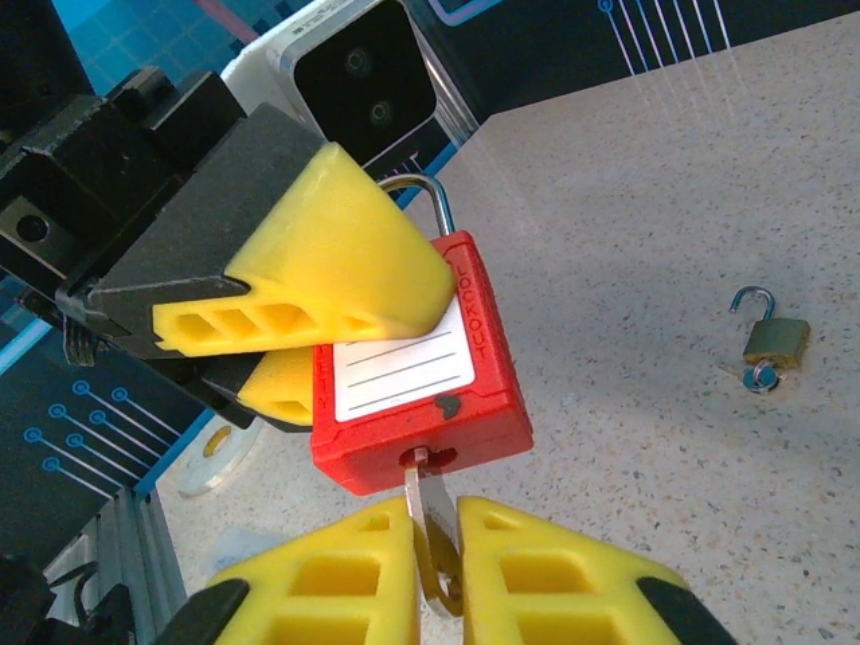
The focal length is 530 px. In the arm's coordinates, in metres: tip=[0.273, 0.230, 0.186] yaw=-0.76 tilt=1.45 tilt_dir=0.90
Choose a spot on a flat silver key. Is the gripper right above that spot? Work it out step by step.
Flat silver key: pixel (433, 531)
Going straight down, the gripper lands at: (439, 523)
Offset right in the picture ≈ 0.003 m
Offset up in the picture ≈ -0.006 m
Picture right, in the arm's axes = (cos(yaw), sin(yaw)) = (cos(-0.76), sin(-0.76)) = (0.725, -0.689)
Picture up, in the arm's axes = (-sin(yaw), cos(yaw)) = (0.689, 0.725)
Move = offset right × picture right + offset up × picture up = 0.003 × (0.725, -0.689) + (-0.006) × (0.689, 0.725) = (-0.002, -0.006) m
Target = tip + move = (0.273, 0.230) + (-0.002, -0.006) = (0.271, 0.224) m
Length of the move = √((-0.002)² + (-0.006)²) = 0.006 m
Lined up (within 0.02 m)? 0.006 < 0.02, so yes
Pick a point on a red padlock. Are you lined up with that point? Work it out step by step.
Red padlock: pixel (417, 390)
Going straight down, the gripper lands at: (439, 523)
Offset right in the picture ≈ 0.007 m, after correcting for the viewing angle (in raw pixels, the point is left of the landing spot)
Offset up in the picture ≈ 0.015 m
Picture right, in the arm's axes = (cos(yaw), sin(yaw)) = (cos(-0.76), sin(-0.76)) = (0.725, -0.689)
Picture up, in the arm's axes = (-sin(yaw), cos(yaw)) = (0.689, 0.725)
Move = offset right × picture right + offset up × picture up = 0.007 × (0.725, -0.689) + 0.015 × (0.689, 0.725) = (0.015, 0.006) m
Target = tip + move = (0.273, 0.230) + (0.015, 0.006) = (0.288, 0.236) m
Length of the move = √(0.015² + 0.006²) = 0.016 m
Lined up (within 0.02 m)? 0.016 < 0.02, so yes
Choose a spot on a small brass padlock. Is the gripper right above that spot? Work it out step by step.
Small brass padlock: pixel (776, 336)
Going straight down, the gripper lands at: (439, 523)
Offset right in the picture ≈ 0.100 m
Offset up in the picture ≈ 0.160 m
Picture right, in the arm's axes = (cos(yaw), sin(yaw)) = (cos(-0.76), sin(-0.76)) = (0.725, -0.689)
Picture up, in the arm's axes = (-sin(yaw), cos(yaw)) = (0.689, 0.725)
Move = offset right × picture right + offset up × picture up = 0.100 × (0.725, -0.689) + 0.160 × (0.689, 0.725) = (0.183, 0.047) m
Target = tip + move = (0.273, 0.230) + (0.183, 0.047) = (0.456, 0.277) m
Length of the move = √(0.183² + 0.047²) = 0.189 m
Lined up (within 0.02 m)? 0.189 ≥ 0.02, so no
